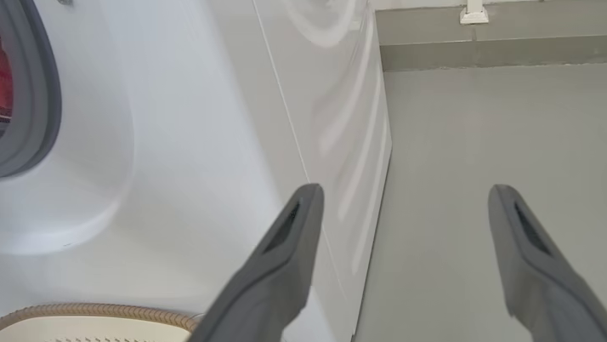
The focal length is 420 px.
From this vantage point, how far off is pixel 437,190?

approximately 70.4 cm

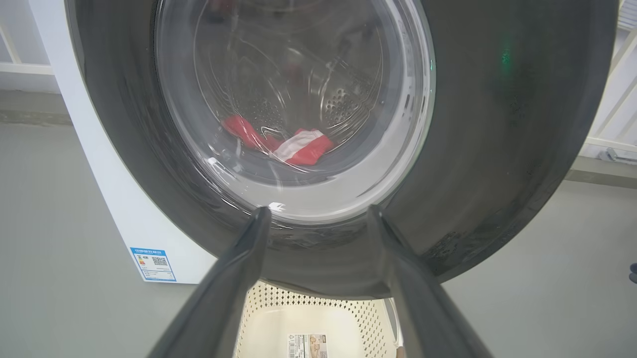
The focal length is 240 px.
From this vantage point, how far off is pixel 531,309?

approximately 67.4 cm

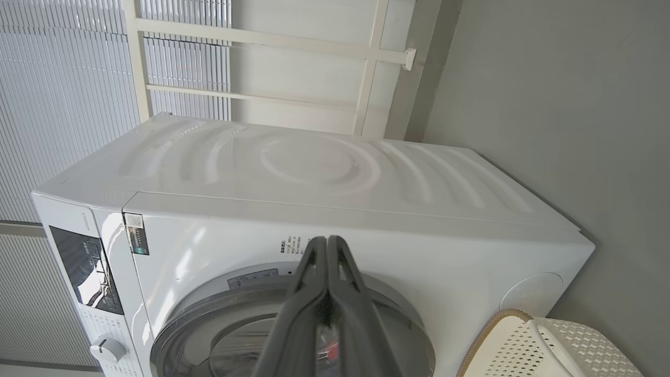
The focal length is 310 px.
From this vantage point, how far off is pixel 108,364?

approximately 50.0 cm

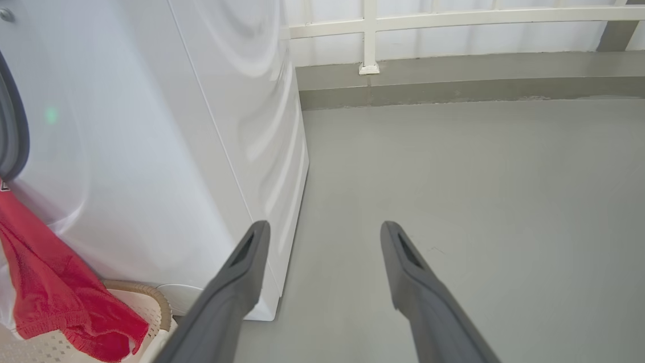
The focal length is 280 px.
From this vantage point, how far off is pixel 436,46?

approximately 112.5 cm

